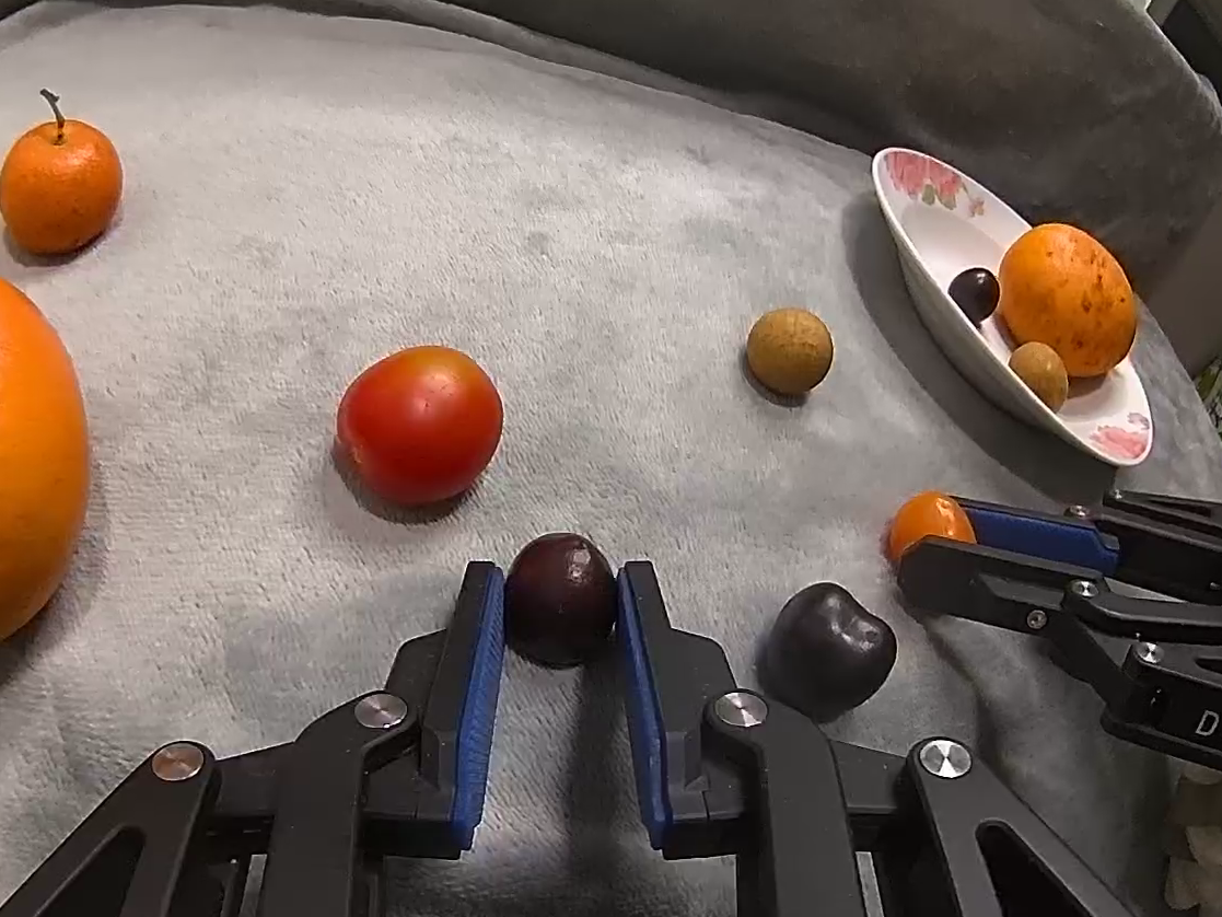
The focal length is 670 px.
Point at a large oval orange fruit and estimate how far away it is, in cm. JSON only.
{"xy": [1062, 286], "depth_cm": 22.4}
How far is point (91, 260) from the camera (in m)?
0.141
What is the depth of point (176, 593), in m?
0.105
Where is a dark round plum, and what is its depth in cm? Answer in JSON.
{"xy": [558, 582], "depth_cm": 11.7}
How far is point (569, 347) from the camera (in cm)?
17.3
